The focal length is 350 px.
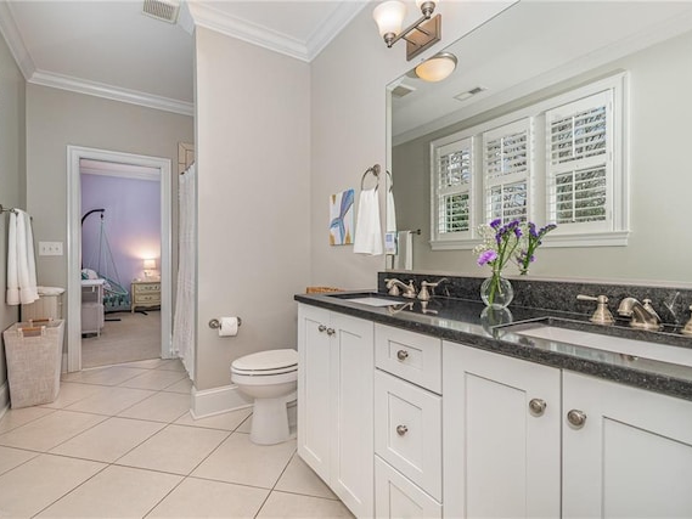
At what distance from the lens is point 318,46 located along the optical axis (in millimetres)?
2588

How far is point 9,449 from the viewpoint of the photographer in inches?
73.1

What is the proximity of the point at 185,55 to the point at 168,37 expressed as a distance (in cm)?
25

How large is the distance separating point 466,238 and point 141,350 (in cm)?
372

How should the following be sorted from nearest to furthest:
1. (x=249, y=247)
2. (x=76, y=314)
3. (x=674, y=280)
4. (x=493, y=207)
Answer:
(x=674, y=280)
(x=493, y=207)
(x=249, y=247)
(x=76, y=314)

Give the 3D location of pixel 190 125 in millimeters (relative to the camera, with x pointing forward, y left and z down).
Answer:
(3718, 1670, -1432)

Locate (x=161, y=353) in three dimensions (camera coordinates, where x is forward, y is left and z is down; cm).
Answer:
(366, 196, 99)

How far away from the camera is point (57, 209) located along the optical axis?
10.1 ft

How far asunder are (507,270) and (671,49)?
0.80 metres

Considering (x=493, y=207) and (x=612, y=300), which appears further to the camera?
(x=493, y=207)

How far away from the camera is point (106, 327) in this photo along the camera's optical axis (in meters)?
4.95

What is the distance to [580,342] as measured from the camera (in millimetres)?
988

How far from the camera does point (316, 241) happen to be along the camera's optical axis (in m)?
2.68

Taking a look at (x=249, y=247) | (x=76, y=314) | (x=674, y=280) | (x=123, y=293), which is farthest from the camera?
(x=123, y=293)

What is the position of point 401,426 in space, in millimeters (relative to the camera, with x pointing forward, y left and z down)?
(1099, -172, 517)

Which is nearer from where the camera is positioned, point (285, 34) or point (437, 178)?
point (437, 178)

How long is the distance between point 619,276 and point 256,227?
2.09 metres

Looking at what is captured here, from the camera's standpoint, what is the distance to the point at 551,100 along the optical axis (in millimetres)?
1311

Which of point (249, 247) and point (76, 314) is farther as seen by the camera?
point (76, 314)

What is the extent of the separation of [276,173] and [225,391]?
160cm

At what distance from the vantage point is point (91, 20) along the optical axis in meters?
2.37

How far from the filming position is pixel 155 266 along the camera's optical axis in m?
6.81

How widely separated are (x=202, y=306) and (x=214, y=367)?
0.43 metres
